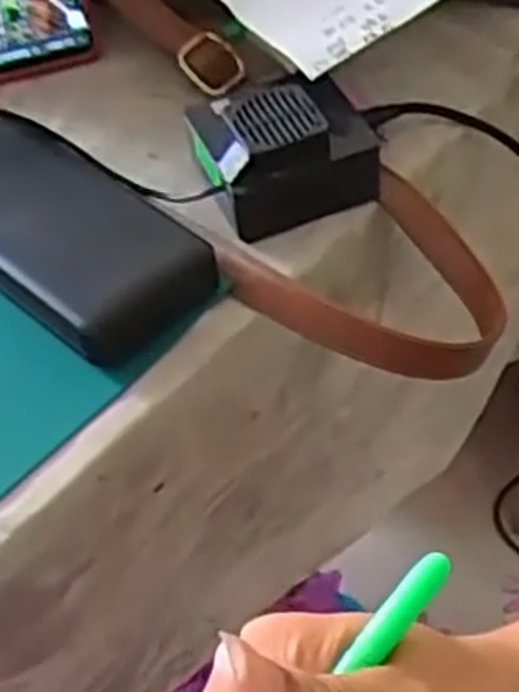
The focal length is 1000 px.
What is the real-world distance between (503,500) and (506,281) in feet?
1.83

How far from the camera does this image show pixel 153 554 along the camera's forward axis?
1.625ft

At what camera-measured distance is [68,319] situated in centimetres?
42.5

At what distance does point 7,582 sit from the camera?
0.39 metres

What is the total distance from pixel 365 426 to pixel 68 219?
0.27 m

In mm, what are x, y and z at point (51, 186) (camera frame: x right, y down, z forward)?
(-93, -71, 469)

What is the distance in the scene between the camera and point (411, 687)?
0.750ft

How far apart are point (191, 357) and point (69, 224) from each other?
0.275 feet

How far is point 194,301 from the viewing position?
0.45m

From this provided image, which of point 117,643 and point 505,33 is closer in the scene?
point 117,643

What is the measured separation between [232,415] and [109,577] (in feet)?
0.31

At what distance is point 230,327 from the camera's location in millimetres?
453

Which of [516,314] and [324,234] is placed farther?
[516,314]

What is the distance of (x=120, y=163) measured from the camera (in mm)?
529

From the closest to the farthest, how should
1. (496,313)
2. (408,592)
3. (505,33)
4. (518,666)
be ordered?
(408,592)
(518,666)
(496,313)
(505,33)

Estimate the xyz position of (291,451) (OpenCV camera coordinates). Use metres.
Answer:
(0.019, 0.061, 0.574)

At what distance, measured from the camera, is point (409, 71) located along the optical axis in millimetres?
571

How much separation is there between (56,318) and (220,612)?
13.03 inches

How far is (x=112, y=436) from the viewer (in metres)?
0.41

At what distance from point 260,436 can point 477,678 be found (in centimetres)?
27.7

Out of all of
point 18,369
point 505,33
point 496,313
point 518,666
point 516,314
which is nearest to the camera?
point 518,666

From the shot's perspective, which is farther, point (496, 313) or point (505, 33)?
point (505, 33)

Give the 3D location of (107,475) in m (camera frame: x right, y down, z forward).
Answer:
(-0.061, 0.053, 0.409)
